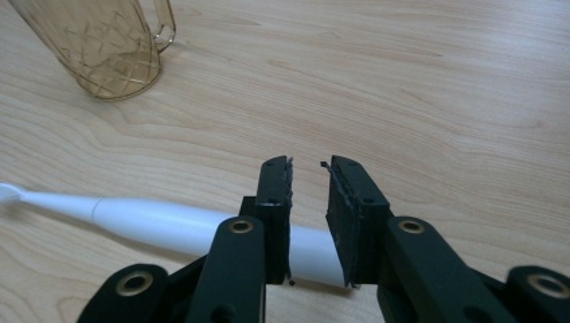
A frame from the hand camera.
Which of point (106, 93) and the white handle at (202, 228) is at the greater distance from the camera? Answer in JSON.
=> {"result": "point (106, 93)"}
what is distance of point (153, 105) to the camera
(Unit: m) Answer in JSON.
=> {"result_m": 0.237}
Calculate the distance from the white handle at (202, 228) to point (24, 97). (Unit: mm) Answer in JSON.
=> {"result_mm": 227}
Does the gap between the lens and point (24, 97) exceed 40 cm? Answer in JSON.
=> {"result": false}
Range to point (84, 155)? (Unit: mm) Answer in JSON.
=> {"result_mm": 210}
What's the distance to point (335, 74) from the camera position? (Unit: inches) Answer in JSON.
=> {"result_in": 9.7}
